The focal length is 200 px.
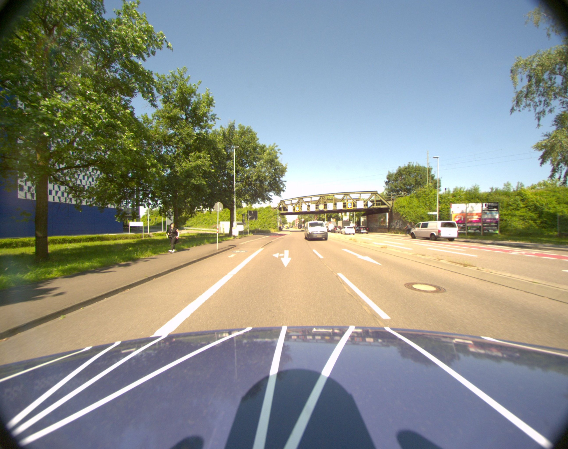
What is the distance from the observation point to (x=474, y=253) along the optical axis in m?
11.1

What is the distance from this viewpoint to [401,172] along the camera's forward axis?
1985 inches

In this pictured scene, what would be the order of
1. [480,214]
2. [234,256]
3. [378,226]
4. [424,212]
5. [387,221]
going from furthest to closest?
[378,226]
[387,221]
[424,212]
[480,214]
[234,256]

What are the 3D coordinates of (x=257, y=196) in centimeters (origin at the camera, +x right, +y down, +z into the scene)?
(-452, -494, 3252)

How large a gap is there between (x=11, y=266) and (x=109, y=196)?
8.00m

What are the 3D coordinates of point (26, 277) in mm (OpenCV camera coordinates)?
(-7715, 1513, 5960)

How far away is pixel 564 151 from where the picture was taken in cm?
1213

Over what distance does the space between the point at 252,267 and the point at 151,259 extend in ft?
16.6

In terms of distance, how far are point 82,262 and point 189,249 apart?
16.6 ft

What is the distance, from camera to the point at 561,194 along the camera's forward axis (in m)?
24.9

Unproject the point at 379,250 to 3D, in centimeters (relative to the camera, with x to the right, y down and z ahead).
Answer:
(520, 129, 1093)

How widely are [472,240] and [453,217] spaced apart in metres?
5.47

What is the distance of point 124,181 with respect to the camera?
707 inches

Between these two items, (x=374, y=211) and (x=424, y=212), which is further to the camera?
(x=374, y=211)

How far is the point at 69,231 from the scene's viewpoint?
2880cm

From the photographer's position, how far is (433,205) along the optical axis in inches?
1233

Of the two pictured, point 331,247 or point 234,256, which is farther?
point 331,247

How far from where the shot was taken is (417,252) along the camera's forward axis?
1119cm

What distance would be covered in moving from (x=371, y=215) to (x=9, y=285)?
49.2 metres

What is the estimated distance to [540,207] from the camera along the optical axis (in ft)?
79.2

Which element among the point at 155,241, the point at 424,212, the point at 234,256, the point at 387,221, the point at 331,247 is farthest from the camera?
the point at 387,221

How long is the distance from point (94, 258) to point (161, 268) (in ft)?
18.8

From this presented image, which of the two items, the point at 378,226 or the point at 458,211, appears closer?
the point at 458,211
